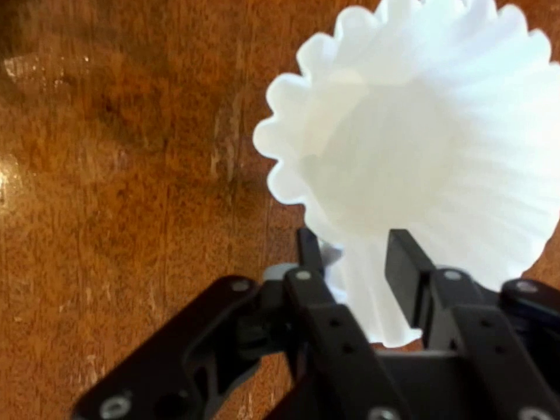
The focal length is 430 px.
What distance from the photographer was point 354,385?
7.6 centimetres

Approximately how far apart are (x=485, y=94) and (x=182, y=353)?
0.163 m

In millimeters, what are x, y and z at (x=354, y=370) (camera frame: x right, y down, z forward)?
(14, 30, 80)

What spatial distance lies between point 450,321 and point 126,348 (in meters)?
0.158

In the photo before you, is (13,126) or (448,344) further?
(13,126)

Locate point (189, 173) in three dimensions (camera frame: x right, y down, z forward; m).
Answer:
(-0.041, -0.016, 0.193)

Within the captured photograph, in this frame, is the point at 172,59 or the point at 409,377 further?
the point at 172,59

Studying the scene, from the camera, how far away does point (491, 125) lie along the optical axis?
190 mm

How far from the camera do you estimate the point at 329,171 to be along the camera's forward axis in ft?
0.666

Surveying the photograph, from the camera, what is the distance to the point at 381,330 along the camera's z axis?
0.596 feet

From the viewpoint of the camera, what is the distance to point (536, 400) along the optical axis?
0.073 meters

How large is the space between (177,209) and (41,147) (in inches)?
2.38

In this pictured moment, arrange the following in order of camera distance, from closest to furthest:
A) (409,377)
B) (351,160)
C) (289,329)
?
(409,377) → (289,329) → (351,160)

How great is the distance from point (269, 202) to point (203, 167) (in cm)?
3.6

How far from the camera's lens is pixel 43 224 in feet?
0.587

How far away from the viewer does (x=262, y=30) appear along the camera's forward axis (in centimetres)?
18.7

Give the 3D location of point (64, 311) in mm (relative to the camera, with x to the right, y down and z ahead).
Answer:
(-97, 45, 191)

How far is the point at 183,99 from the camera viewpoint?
18.4cm

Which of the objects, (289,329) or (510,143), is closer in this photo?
(289,329)

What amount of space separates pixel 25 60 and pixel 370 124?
0.145m

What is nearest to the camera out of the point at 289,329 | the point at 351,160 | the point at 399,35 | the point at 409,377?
the point at 409,377

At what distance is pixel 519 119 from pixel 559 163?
0.99 inches

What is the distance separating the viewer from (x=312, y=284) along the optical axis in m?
0.122
